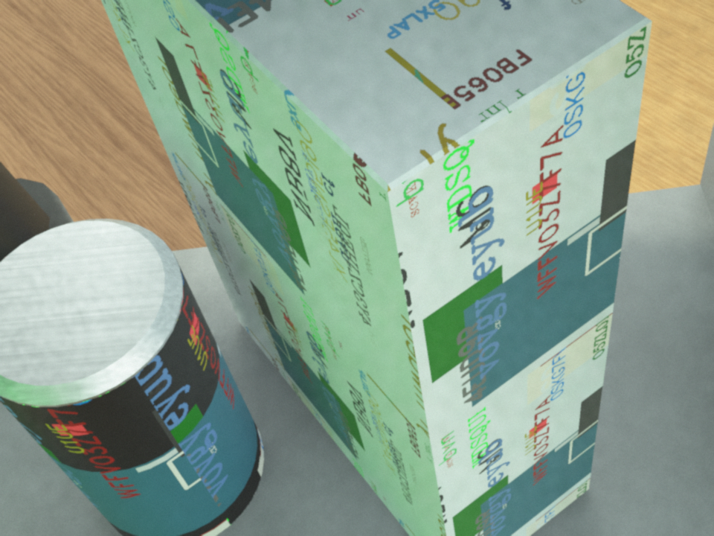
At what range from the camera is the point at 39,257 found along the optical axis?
0.298 metres

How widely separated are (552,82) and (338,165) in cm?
4.2

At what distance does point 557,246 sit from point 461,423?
0.188 ft

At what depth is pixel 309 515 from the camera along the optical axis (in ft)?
1.206

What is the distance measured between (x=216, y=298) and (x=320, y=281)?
0.631ft

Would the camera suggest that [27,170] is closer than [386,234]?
No

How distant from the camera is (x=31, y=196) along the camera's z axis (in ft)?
2.368

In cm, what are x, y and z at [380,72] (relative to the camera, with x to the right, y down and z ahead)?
(0.4, -3.7, 18.4)

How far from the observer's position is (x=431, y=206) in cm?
17.8

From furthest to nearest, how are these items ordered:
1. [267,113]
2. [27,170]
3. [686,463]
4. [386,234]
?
[27,170] → [686,463] → [267,113] → [386,234]

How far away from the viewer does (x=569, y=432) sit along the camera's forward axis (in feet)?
0.999

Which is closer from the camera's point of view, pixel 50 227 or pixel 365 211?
pixel 365 211

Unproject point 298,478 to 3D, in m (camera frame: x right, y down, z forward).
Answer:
(-0.022, 0.081, 0.377)

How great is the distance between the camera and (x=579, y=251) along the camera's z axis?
0.227 meters

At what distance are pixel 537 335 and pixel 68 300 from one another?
137mm

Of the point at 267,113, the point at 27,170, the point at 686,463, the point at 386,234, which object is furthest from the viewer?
the point at 27,170

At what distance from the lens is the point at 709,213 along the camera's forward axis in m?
0.423

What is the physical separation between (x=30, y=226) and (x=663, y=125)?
5.576 ft

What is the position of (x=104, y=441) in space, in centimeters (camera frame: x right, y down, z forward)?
(-7.5, 5.1, 29.0)

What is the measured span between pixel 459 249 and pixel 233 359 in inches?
9.21

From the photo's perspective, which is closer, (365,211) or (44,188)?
(365,211)

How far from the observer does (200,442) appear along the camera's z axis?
318mm

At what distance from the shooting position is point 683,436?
0.366 metres
